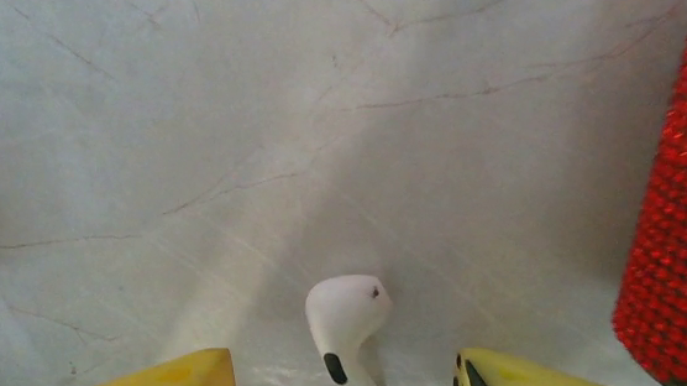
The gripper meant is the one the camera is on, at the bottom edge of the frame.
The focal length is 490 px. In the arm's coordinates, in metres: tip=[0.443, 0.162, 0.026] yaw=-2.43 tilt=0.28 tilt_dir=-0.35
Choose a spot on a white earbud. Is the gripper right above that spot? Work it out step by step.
White earbud: at (347, 307)
Where the gripper would land: (346, 360)
Error right in the image ≈ 0.000 m
Error up in the image ≈ 0.009 m
Image right, in the arm's axes = (cos(yaw), sin(yaw)) = (cos(-2.43), sin(-2.43)) = (-0.757, -0.653)
Image up, in the arm's axes = (-sin(yaw), cos(yaw)) = (0.653, -0.757)
Move = error right × image right + error up × image up = 0.000 × (-0.757, -0.653) + 0.009 × (0.653, -0.757) = (0.006, -0.007) m
Target = tip + move = (0.443, 0.162) + (0.006, -0.007) = (0.449, 0.155) m
Length of the move = √(0.006² + (-0.007)²) = 0.009 m
Lined up (within 0.02 m)? 0.009 < 0.02, so yes
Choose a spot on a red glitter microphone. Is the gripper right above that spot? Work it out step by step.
Red glitter microphone: at (675, 318)
Where the gripper would land: (346, 360)
Error right in the image ≈ 0.048 m
Error up in the image ≈ 0.022 m
Image right, in the arm's axes = (cos(yaw), sin(yaw)) = (cos(-2.43), sin(-2.43)) = (-0.757, -0.653)
Image up, in the arm's axes = (-sin(yaw), cos(yaw)) = (0.653, -0.757)
Move = error right × image right + error up × image up = 0.048 × (-0.757, -0.653) + 0.022 × (0.653, -0.757) = (-0.022, -0.048) m
Target = tip + move = (0.443, 0.162) + (-0.022, -0.048) = (0.421, 0.114) m
Length of the move = √((-0.022)² + (-0.048)²) = 0.053 m
Lined up (within 0.02 m)? 0.053 ≥ 0.02, so no
